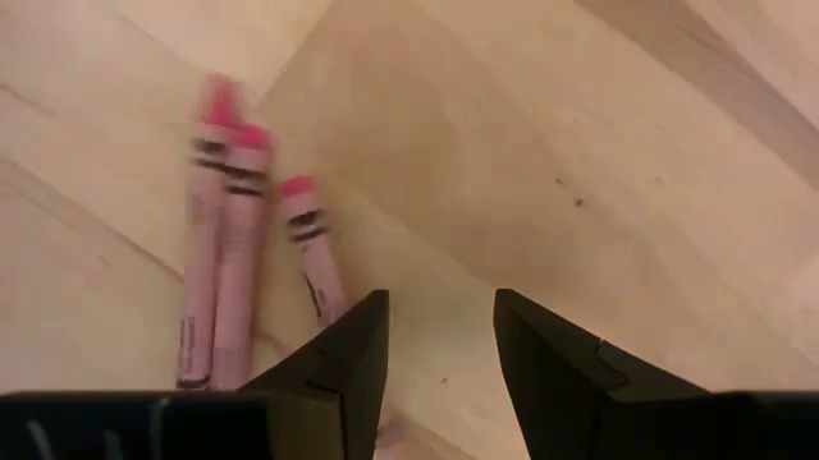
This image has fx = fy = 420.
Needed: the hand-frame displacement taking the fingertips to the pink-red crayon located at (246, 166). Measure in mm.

left: 52; up: 34; forward: 9

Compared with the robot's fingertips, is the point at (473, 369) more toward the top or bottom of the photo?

bottom

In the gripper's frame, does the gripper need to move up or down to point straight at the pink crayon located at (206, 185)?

up

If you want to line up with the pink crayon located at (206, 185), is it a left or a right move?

left

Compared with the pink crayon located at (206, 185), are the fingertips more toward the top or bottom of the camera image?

bottom

